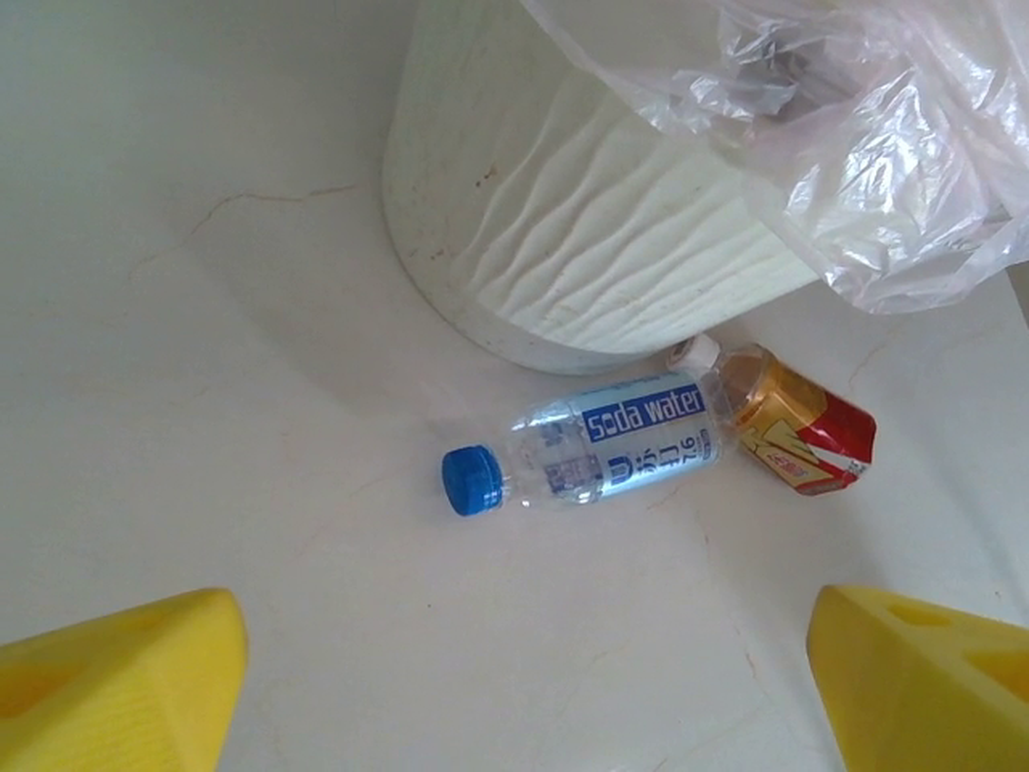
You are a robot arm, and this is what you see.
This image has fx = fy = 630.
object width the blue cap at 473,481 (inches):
1
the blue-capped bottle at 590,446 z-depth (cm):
30
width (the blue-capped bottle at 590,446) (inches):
2
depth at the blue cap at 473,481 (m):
0.29
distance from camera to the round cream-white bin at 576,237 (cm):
24
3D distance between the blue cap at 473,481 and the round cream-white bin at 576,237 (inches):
5
